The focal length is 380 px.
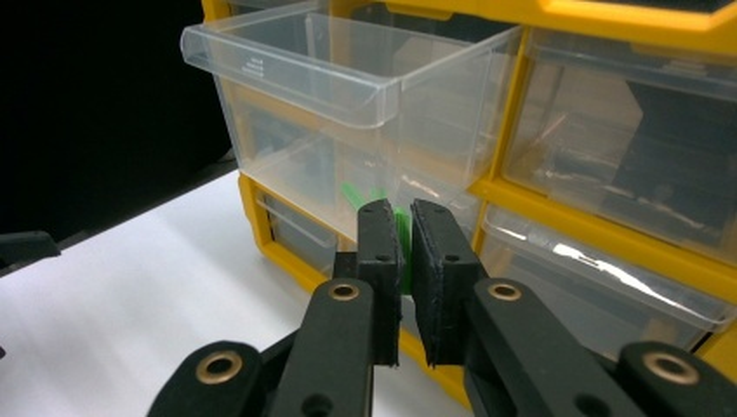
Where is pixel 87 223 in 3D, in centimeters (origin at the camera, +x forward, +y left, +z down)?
(128.1, 95.6, 5.2)

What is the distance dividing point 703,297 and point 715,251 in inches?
0.88

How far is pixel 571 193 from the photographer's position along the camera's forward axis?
19.2 cm

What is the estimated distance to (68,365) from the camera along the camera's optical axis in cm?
34.9

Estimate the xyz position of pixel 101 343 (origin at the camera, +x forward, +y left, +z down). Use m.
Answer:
(0.367, 0.261, 0.133)

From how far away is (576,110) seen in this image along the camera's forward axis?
17.1 centimetres

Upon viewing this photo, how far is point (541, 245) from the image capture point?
0.673 ft

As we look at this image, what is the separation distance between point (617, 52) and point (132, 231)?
0.549 m

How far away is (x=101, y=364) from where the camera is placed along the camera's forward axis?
0.350m

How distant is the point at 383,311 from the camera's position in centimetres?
8.0

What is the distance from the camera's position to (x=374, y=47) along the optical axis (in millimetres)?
196

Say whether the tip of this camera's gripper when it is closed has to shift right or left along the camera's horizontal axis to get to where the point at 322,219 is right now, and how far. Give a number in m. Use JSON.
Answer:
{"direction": "left", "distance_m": 0.031}

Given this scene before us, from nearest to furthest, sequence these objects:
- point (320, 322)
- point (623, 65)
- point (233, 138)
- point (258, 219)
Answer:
point (320, 322)
point (623, 65)
point (233, 138)
point (258, 219)

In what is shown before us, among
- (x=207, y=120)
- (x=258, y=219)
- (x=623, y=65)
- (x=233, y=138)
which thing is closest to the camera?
(x=623, y=65)

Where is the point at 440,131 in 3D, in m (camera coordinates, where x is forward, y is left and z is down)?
(0.153, -0.030, -0.031)

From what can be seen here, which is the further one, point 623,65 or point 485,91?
point 485,91

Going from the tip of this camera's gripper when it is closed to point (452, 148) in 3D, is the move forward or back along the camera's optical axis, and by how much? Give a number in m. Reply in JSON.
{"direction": "forward", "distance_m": 0.057}

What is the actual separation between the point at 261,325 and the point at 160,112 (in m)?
1.189

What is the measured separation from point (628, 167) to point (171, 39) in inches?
55.15

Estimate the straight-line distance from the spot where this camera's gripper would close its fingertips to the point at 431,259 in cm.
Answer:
3.3

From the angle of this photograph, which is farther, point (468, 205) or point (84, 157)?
point (84, 157)

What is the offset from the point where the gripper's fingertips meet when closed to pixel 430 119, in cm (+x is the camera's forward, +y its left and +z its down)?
(2.9, -1.5, -4.0)

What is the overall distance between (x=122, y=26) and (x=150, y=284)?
40.53 inches

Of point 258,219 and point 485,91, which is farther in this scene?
point 258,219

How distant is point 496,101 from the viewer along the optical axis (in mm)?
184

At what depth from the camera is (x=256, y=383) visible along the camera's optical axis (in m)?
0.054

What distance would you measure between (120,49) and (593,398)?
1412 millimetres
